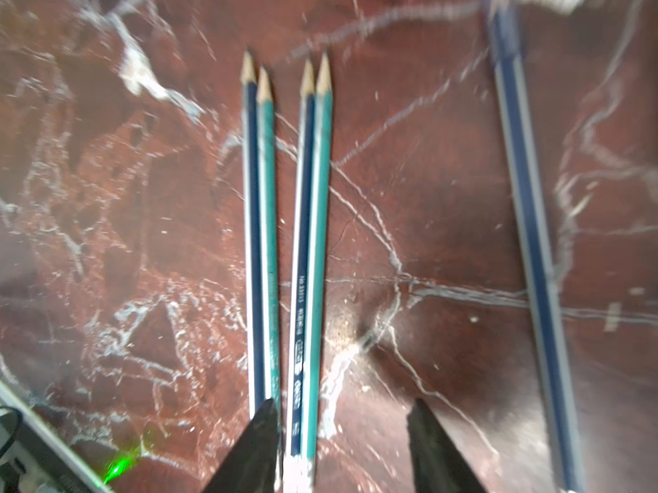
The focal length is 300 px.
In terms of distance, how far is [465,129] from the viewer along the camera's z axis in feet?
0.351

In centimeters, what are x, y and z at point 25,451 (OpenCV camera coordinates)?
(-22.4, 14.1, 23.1)

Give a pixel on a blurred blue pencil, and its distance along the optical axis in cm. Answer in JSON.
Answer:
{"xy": [530, 236], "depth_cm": 9.9}

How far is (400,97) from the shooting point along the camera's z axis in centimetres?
11.6

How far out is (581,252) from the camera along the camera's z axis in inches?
3.77

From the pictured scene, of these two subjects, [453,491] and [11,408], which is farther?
[11,408]

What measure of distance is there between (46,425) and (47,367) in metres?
0.044

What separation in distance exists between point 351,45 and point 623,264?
0.403 feet

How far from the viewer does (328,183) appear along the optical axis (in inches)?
5.14

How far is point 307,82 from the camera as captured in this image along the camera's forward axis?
0.414 feet

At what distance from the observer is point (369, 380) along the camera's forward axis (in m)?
0.129

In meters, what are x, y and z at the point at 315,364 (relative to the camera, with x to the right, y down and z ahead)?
(-0.006, 0.049, 0.135)

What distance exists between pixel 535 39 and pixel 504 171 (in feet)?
0.135

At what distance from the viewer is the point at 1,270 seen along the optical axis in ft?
0.813

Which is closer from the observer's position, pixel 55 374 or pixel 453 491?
pixel 453 491

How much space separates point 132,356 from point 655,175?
0.259m

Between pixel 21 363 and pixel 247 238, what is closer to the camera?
pixel 247 238

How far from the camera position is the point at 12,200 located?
234 mm
